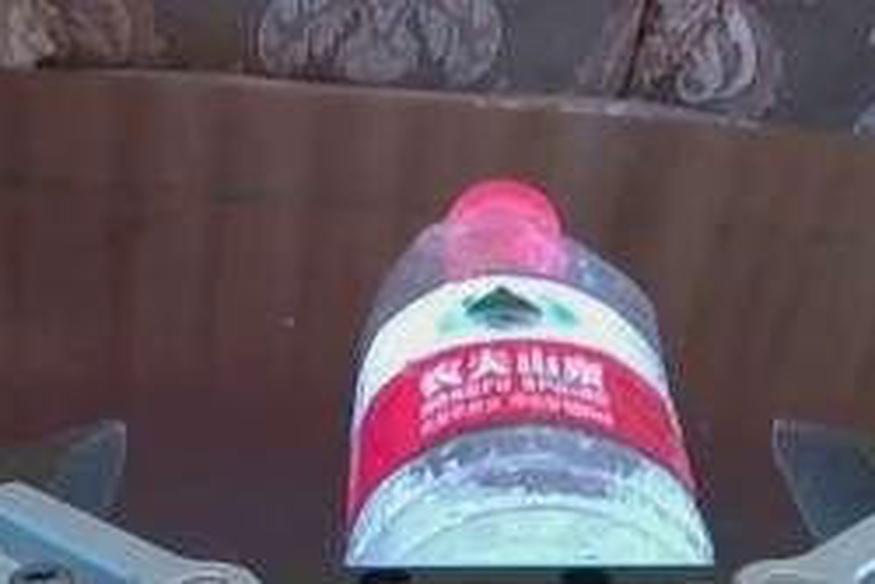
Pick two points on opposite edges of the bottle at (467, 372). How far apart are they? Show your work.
Physical size ≈ 6.0 cm
Endpoints: (362, 372), (663, 372)
Apparent size = 663 − 362 = 301 px
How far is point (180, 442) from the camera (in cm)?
31.6
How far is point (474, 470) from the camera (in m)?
0.232
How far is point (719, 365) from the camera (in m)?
0.367
